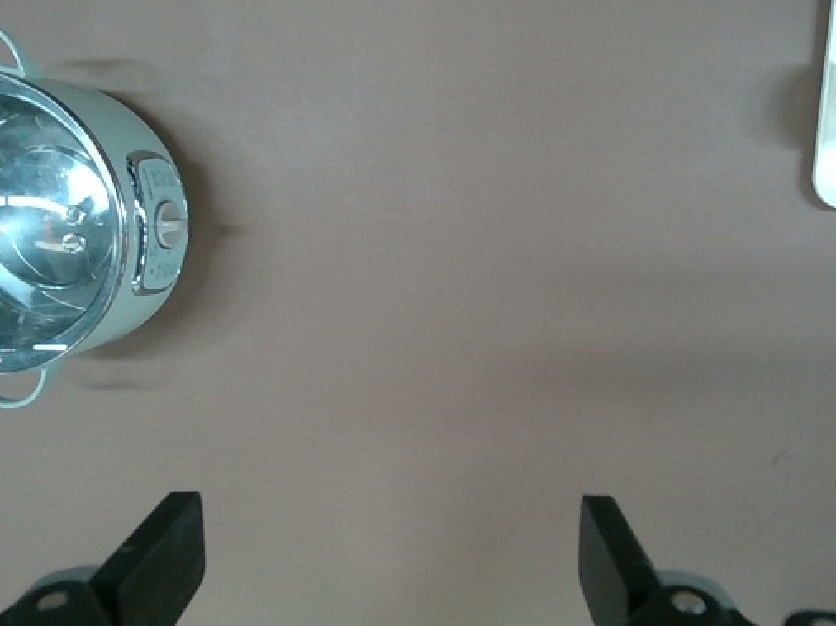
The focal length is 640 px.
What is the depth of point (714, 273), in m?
0.61
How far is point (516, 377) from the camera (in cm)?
63.8
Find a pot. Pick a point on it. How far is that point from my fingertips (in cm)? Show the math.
Where the fingertips would meet: pixel (391, 530), depth ≈ 16.4 cm
Pot: pixel (42, 205), depth ≈ 57.0 cm
Forward = object depth - fingertip depth = 57.0 - 16.4 = 40.6 cm
Right of the fingertips ≈ -33.9 cm
Down from the fingertips ≈ -13.6 cm
Straight-line distance = √(forward² + right² + down²) = √(40.6² + (-33.9)² + (-13.6)²) = 54.6 cm
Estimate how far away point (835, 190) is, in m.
0.59
